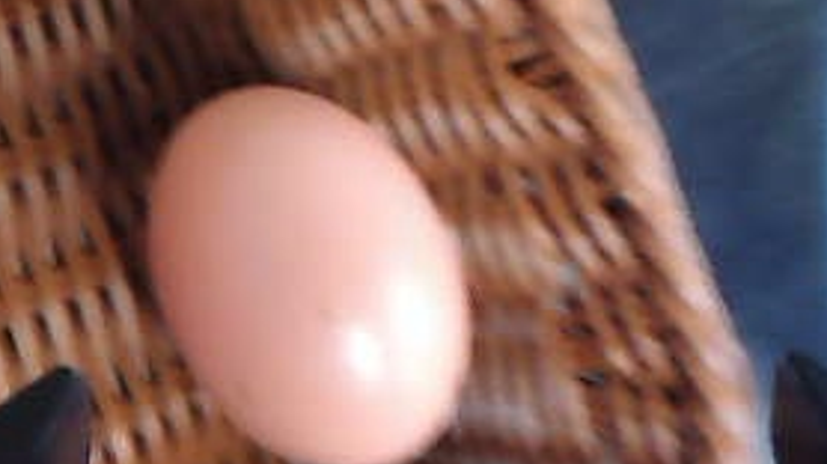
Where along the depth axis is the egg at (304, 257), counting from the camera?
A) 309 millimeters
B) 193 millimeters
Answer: B
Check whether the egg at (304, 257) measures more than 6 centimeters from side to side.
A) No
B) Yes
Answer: A
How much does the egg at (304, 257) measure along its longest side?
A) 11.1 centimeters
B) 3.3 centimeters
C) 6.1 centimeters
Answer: C
